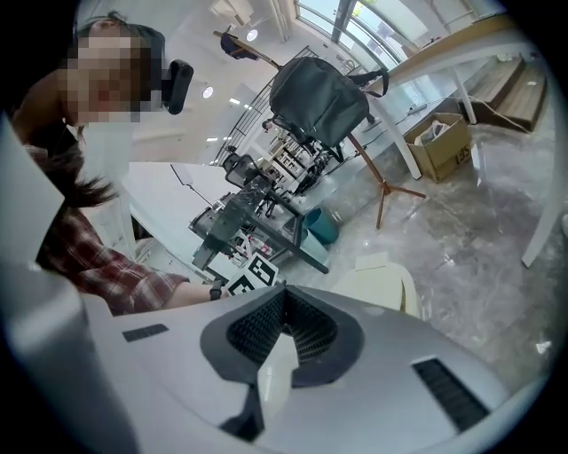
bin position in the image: (382, 283)
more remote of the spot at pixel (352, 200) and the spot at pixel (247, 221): The spot at pixel (352, 200)
